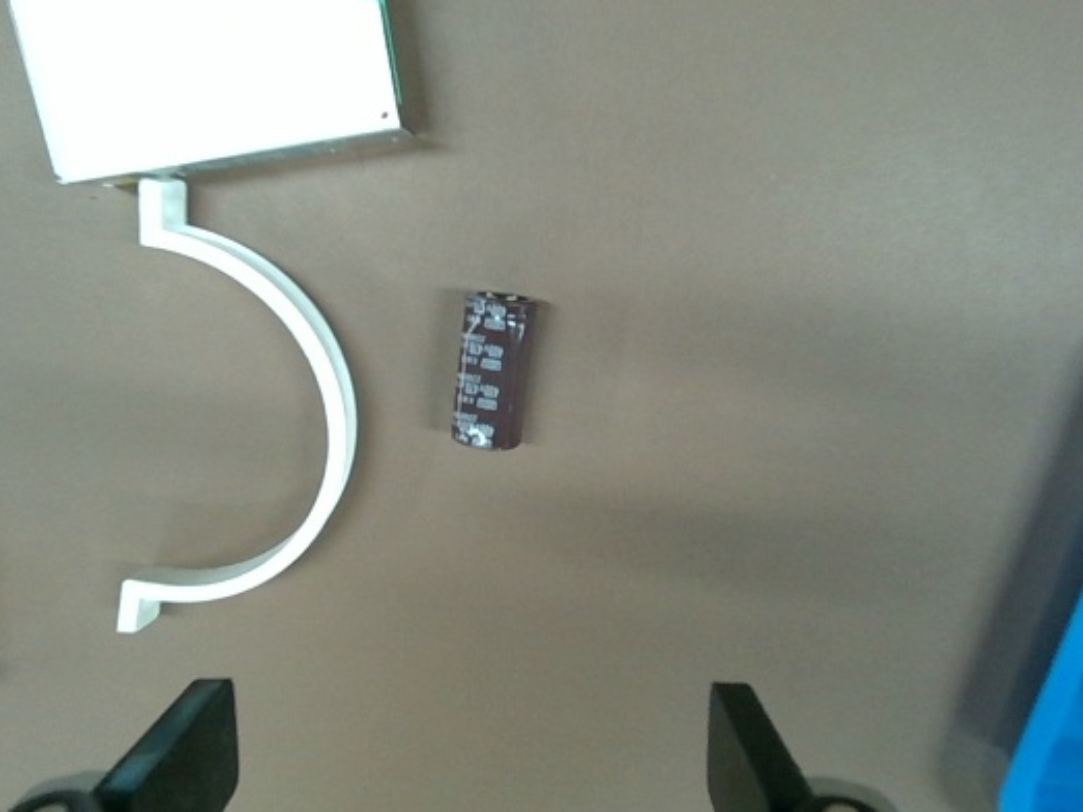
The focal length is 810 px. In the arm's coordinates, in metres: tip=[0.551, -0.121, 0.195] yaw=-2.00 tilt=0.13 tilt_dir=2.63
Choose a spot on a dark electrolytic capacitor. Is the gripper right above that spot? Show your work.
Dark electrolytic capacitor: at (485, 415)
Where the gripper would land: (503, 464)
Gap right in the picture ≈ -0.006 m
Gap up in the picture ≈ 0.029 m
Picture right, in the arm's axes = (cos(yaw), sin(yaw)) = (cos(-2.00), sin(-2.00)) = (-0.416, -0.909)
Picture up, in the arm's axes = (-sin(yaw), cos(yaw)) = (0.909, -0.416)
Move = gap right × picture right + gap up × picture up = -0.006 × (-0.416, -0.909) + 0.029 × (0.909, -0.416) = (0.029, -0.007) m
Goal = tip + move = (0.551, -0.121) + (0.029, -0.007) = (0.580, -0.128) m
Length of the move = √(0.029² + (-0.007)²) = 0.030 m
Lined up (within 0.02 m)? 0.030 ≥ 0.02, so no
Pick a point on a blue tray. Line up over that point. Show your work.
Blue tray: at (1079, 786)
Where the gripper would land: (503, 464)
Gap right in the picture ≈ 0.282 m
Gap up in the picture ≈ -0.172 m
Picture right, in the arm's axes = (cos(yaw), sin(yaw)) = (cos(-2.00), sin(-2.00)) = (-0.416, -0.909)
Picture up, in the arm's axes = (-sin(yaw), cos(yaw)) = (0.909, -0.416)
Move = gap right × picture right + gap up × picture up = 0.282 × (-0.416, -0.909) + (-0.172) × (0.909, -0.416) = (-0.274, -0.185) m
Goal = tip + move = (0.551, -0.121) + (-0.274, -0.185) = (0.277, -0.306) m
Length of the move = √((-0.274)² + (-0.185)²) = 0.331 m
Lined up before moving (within 0.02 m)? 0.331 ≥ 0.02, so no
